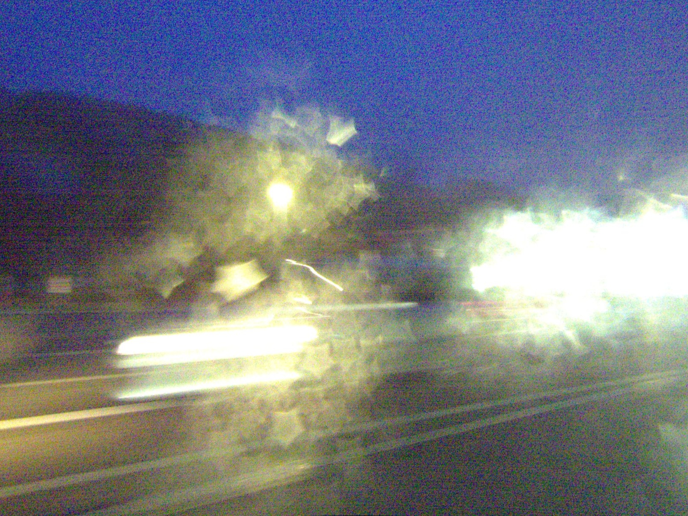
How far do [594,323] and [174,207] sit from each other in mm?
34222

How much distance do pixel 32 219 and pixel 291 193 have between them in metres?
56.3

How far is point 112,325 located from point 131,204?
1569 inches

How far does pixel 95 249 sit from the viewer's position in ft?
145

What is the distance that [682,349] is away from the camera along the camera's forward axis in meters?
6.96

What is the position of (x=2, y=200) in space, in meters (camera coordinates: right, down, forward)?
(-53.11, -8.67, 68.01)

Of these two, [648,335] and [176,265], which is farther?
[176,265]

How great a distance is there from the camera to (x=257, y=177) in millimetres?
37770

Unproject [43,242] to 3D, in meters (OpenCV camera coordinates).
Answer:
(-50.31, -2.53, 73.01)

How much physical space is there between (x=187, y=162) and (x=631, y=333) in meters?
34.8

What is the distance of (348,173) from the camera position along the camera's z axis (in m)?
40.4

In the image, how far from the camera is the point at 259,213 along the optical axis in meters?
37.0

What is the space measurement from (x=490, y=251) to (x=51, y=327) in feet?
25.6

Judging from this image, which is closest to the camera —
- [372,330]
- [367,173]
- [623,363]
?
[372,330]

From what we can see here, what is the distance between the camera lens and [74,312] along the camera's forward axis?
10.1 m

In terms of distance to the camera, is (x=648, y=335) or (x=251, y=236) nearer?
(x=648, y=335)

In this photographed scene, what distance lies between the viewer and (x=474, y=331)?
5.19m

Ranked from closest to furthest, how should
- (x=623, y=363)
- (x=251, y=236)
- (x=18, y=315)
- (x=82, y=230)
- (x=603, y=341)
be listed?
(x=623, y=363) → (x=603, y=341) → (x=18, y=315) → (x=251, y=236) → (x=82, y=230)

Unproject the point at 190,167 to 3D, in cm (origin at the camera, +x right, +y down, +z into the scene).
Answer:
(-1246, -709, 3493)

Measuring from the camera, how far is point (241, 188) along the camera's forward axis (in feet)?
124

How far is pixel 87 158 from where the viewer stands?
150 ft

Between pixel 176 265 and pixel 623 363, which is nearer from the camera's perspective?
pixel 623 363

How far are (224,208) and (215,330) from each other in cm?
2799
